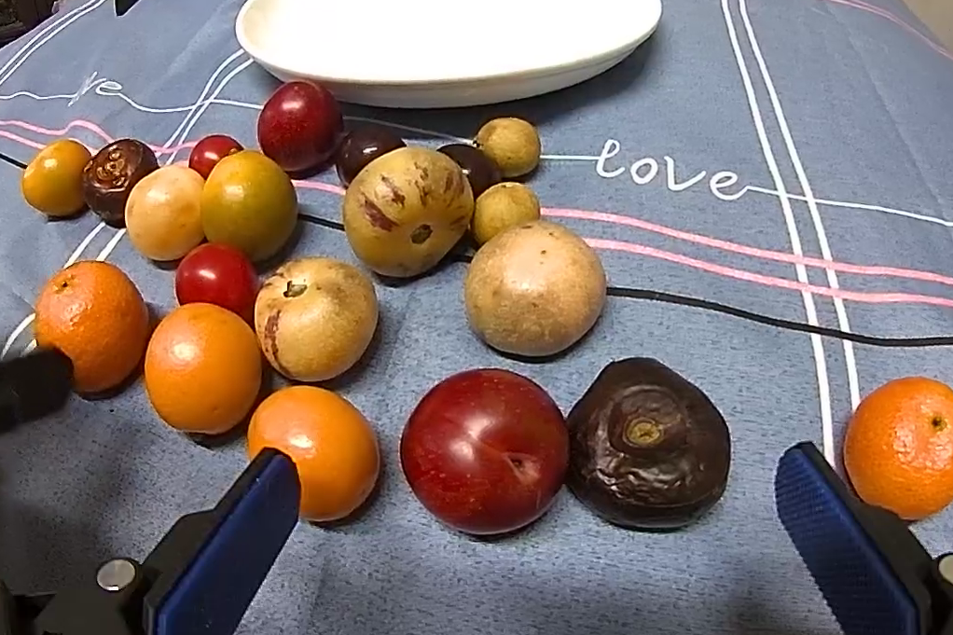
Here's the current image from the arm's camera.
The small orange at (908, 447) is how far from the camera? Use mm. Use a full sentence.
The camera is separated from the small orange at (908, 447) by 133 millimetres.
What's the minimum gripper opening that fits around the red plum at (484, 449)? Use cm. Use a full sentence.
From the image, the width of the red plum at (484, 449) is estimated at 4.0 centimetres.
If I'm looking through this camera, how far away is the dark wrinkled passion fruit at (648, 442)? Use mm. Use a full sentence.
The dark wrinkled passion fruit at (648, 442) is at a depth of 140 millimetres.
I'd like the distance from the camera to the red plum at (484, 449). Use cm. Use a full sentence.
The estimated depth of the red plum at (484, 449) from the camera is 12.5 centimetres.
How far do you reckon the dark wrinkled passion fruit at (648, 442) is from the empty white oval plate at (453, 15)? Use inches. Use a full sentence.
In the real scene, the dark wrinkled passion fruit at (648, 442) and the empty white oval plate at (453, 15) are separated by 12.0 inches, point to point.
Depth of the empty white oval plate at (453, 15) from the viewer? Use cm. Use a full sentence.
The empty white oval plate at (453, 15) has a depth from the camera of 33.8 centimetres.
